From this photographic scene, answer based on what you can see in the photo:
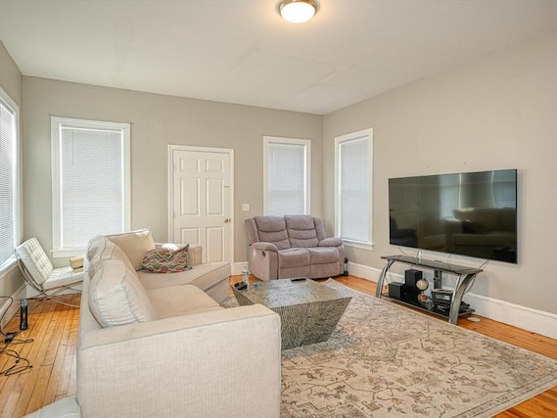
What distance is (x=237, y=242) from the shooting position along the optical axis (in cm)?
559

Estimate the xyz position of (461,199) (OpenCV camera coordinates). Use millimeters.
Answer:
(1996, -107, 3776)

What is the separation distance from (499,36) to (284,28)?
201cm

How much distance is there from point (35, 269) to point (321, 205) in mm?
4355

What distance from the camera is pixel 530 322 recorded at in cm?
330

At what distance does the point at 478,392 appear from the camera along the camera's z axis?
2.20 m

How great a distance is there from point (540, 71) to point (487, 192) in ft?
3.89

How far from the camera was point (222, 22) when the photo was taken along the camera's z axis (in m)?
2.99

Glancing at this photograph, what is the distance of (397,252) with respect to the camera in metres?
4.75

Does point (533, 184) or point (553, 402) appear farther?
point (533, 184)

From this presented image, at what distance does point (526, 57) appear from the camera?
131 inches

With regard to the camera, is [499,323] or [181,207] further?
[181,207]

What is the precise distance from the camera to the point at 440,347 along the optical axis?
2865mm

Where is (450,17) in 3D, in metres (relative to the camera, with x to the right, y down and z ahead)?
(1.44, -1.60, 2.89)

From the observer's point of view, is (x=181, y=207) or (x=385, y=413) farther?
(x=181, y=207)

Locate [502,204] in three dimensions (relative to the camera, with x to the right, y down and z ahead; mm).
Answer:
(2204, -48, 3409)

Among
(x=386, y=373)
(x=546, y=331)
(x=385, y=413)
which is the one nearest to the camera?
(x=385, y=413)

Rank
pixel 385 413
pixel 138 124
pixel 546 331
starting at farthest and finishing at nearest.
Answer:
pixel 138 124 > pixel 546 331 > pixel 385 413

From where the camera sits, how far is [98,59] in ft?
12.4

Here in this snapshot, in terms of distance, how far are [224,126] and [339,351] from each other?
391 centimetres

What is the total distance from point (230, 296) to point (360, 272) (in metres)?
2.22

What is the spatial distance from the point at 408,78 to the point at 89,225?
461 centimetres

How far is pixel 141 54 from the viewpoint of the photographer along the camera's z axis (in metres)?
3.64
